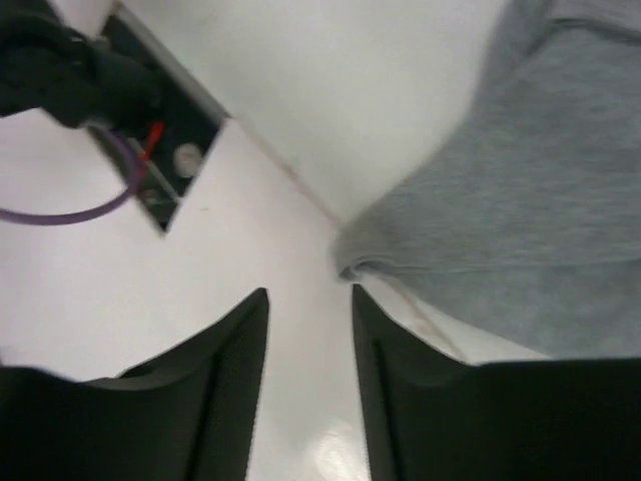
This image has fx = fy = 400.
Which is the closer of the two, the surface at (539, 108) or the surface at (353, 151)? surface at (539, 108)
Along the viewing direction, how far away is the surface at (232, 241)? [inches] Digits only. 12.2
In terms of depth, which comes first from the camera: the surface at (391, 457) or the surface at (473, 108)? surface at (391, 457)
Tell me the distance from the camera to the surface at (203, 279). [inches] Digits only. 12.9
how far apart the surface at (473, 108) and the surface at (68, 272)
[inches] Digits only. 17.8
